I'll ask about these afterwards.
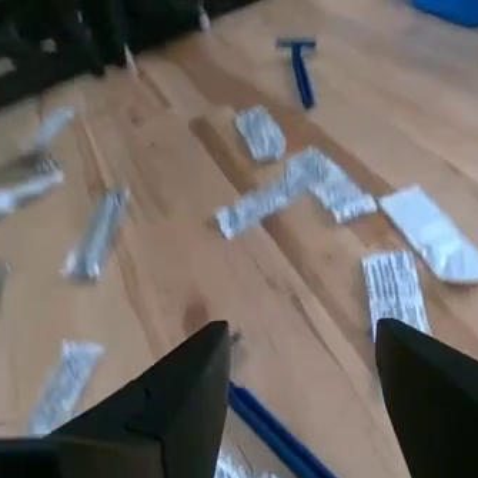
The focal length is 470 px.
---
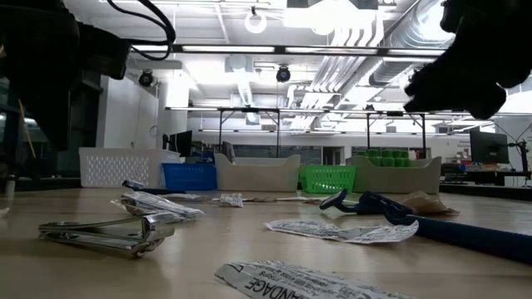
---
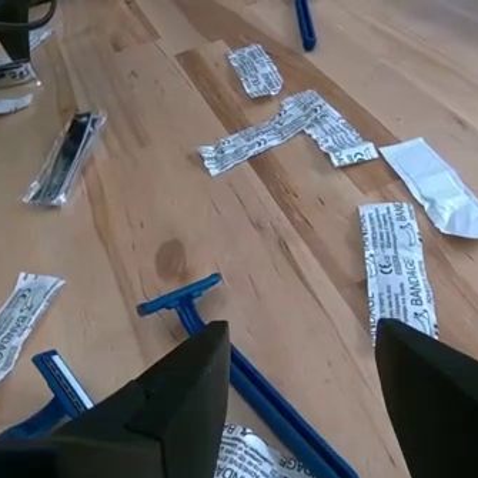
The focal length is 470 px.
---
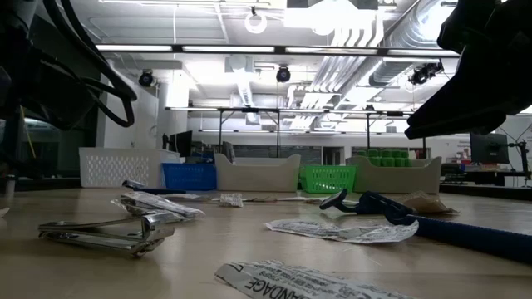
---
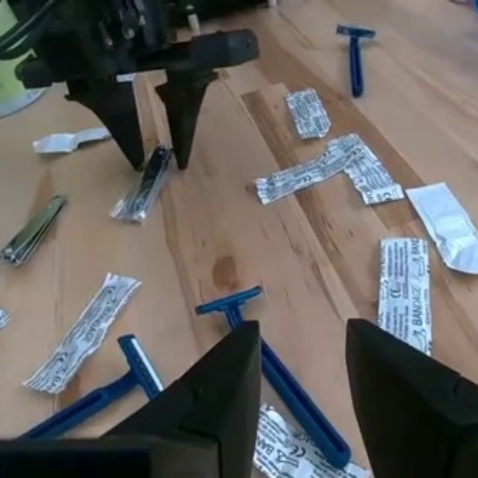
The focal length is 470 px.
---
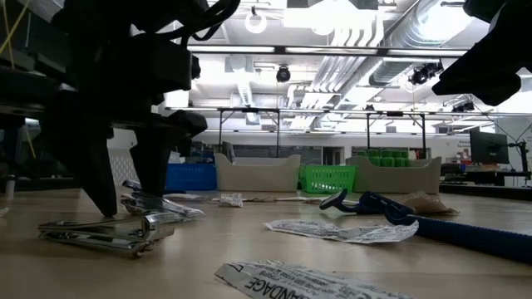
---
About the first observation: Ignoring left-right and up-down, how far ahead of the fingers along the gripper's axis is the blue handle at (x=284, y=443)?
2.7 in
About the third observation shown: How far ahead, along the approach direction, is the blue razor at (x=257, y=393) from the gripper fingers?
2.2 in
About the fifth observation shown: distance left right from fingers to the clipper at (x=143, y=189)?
4.3 in to the left
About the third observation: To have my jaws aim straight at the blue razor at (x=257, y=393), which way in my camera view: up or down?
Down
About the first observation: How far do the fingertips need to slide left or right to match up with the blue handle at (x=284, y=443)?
0.1 in to the left
